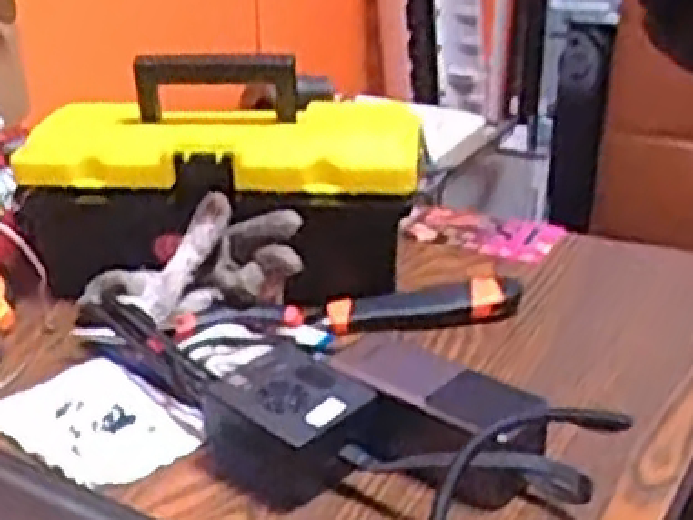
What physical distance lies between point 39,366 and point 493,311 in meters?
0.33

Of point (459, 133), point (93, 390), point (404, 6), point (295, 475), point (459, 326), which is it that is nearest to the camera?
point (295, 475)

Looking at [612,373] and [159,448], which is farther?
[612,373]

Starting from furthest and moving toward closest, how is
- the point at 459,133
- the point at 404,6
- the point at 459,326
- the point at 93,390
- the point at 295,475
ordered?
1. the point at 404,6
2. the point at 459,133
3. the point at 459,326
4. the point at 93,390
5. the point at 295,475

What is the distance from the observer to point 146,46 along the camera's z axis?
6.491 ft

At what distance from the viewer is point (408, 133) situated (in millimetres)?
830

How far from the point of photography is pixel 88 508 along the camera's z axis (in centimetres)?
57.9

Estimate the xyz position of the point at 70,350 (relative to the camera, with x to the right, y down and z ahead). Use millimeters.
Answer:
(-201, 65, 775)

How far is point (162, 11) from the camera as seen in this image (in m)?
1.90

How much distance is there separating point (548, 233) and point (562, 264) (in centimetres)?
6.7

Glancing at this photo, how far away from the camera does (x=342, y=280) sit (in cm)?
79.5

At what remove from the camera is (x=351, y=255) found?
30.75 inches

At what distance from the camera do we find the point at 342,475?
0.64 metres

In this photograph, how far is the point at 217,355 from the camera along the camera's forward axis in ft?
2.37

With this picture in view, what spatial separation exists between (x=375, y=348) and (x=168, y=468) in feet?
0.47

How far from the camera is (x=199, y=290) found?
2.522 ft

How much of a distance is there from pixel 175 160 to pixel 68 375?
17.1 centimetres

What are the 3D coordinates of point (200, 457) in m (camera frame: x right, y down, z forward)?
(-0.088, 0.120, 0.651)

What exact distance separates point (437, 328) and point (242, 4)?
3.491 feet

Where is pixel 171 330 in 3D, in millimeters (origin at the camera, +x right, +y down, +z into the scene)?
(-121, 49, 748)

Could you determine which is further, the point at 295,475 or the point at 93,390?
the point at 93,390

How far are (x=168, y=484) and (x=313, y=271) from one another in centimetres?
21.2
